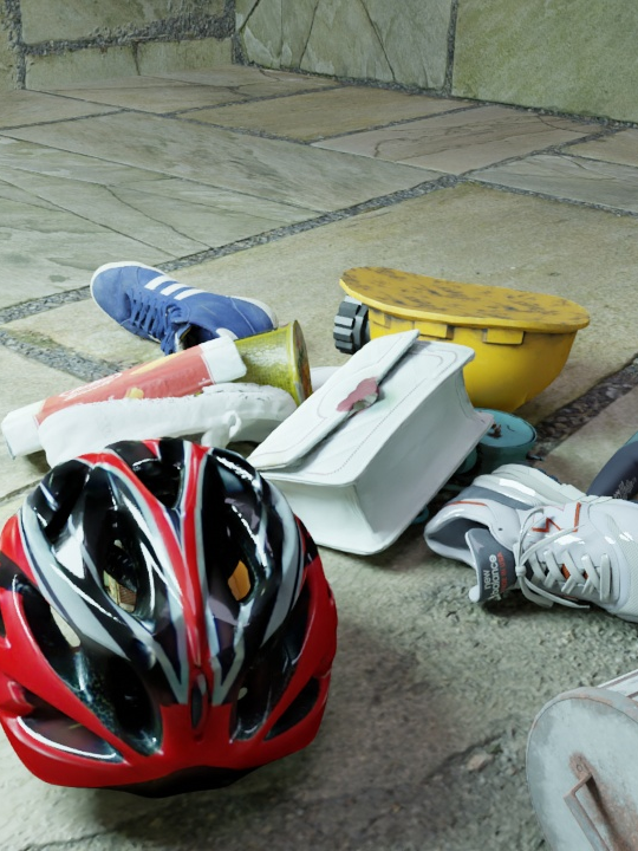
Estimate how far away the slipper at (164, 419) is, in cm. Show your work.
Opposite edges: (39, 440), (294, 404)
Real size across the view ≈ 23.2 cm
Size in pixels = √((294 − 39)² + (440 − 404)²) = 258 px
Focal length ≈ 1080 px
Distance = focal length × real size / size in pixels = 1080 × 23.2 / 258 = 97.1 cm
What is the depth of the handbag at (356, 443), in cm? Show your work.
Opposite edges: (298, 517), (473, 351)
Real size across the view ≈ 20.4 cm
Size in pixels = √((473 − 298)² + (517 − 351)²) = 241 px
Distance = focal length × real size / size in pixels = 1080 × 20.4 / 241 = 91.4 cm
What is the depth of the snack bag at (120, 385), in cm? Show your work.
Opposite edges: (4, 438), (239, 353)
Real size across the view ≈ 23.0 cm
Size in pixels = √((239 − 4)² + (438 − 353)²) = 250 px
Distance = focal length × real size / size in pixels = 1080 × 23.0 / 250 = 99.4 cm
